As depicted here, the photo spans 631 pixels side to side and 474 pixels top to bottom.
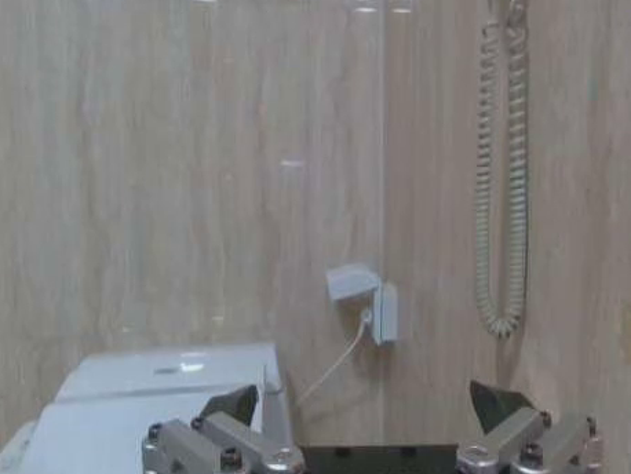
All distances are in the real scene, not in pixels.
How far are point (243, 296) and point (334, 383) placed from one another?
0.929 feet

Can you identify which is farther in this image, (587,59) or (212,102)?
(212,102)

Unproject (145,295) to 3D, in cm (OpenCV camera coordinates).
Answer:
(-40.9, 10.6, 111.0)

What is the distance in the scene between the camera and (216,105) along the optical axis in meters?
1.10

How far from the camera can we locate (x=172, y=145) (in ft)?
3.60

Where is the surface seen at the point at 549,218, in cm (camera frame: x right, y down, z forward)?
(23.1, -1.4, 42.8)

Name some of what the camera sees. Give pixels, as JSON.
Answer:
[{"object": "phone cord", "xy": [517, 186]}]

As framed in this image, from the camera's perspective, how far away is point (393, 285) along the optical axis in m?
1.01

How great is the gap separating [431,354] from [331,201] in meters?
0.46

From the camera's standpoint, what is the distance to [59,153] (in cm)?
108.5

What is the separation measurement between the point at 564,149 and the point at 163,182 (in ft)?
3.00

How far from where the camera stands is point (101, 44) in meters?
1.08

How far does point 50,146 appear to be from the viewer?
42.66 inches

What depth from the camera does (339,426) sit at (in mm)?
1138

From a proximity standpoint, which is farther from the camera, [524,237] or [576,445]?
[524,237]

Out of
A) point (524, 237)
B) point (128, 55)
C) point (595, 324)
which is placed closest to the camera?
point (595, 324)

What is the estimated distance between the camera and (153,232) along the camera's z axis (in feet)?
3.63

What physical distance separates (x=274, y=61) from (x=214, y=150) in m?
0.22
